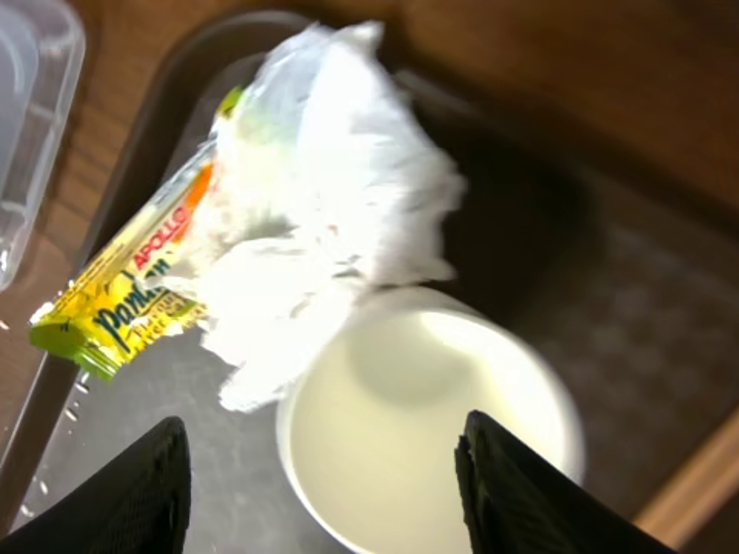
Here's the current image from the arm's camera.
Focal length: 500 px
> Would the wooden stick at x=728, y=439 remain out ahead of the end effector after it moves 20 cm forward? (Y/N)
N.
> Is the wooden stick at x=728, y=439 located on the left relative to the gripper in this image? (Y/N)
N.
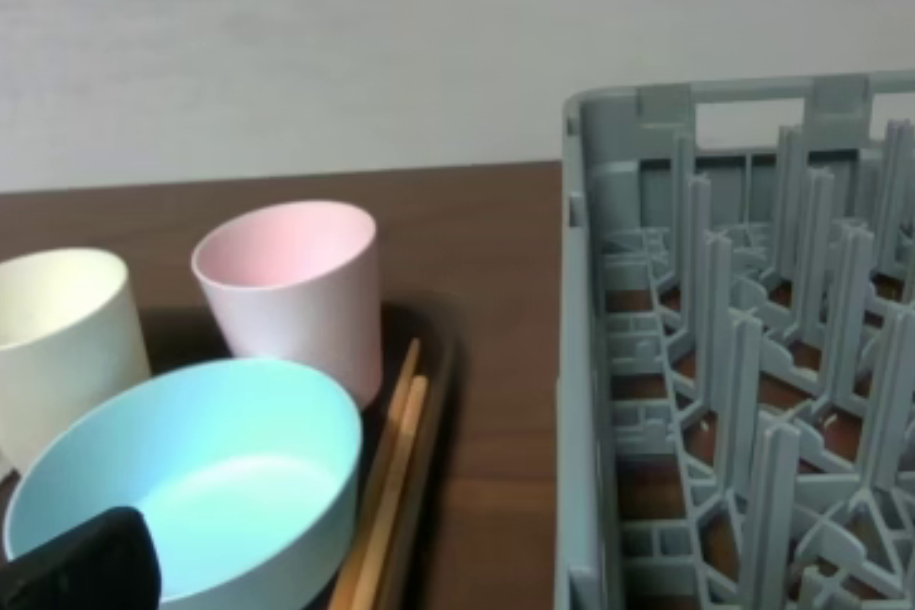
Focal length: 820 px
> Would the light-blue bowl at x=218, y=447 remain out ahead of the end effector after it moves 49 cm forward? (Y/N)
N.
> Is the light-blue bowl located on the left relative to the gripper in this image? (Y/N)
Y.
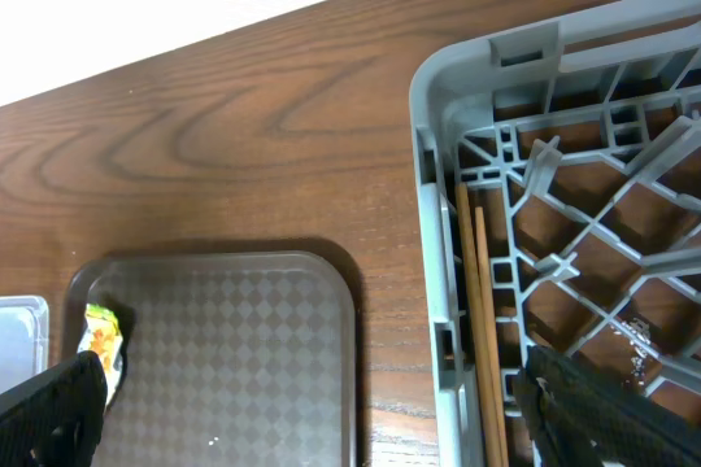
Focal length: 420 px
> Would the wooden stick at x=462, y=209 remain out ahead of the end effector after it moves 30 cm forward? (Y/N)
N.
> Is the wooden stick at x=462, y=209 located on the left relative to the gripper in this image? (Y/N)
N.
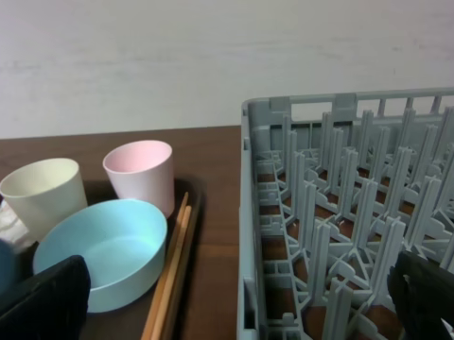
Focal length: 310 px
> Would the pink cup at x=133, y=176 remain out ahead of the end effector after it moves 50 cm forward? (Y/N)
N.
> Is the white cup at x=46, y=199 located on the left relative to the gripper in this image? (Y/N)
Y.
